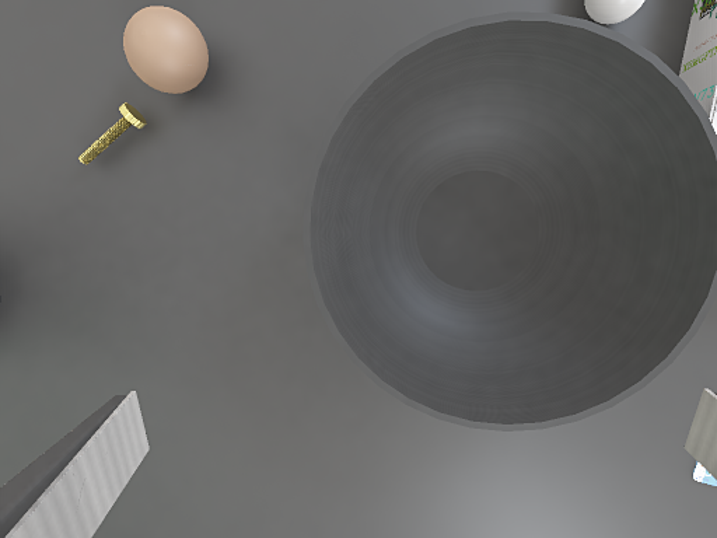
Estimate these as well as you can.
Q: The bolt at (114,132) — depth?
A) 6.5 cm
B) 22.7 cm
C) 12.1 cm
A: B)
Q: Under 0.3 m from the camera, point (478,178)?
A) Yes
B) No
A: A)
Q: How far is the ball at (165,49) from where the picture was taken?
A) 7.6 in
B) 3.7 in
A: A)
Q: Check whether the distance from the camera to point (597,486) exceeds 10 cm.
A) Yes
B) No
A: A)
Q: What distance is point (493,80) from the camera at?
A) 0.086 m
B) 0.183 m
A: B)
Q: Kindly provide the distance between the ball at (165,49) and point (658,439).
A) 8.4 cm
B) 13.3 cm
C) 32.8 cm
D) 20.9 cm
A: C)
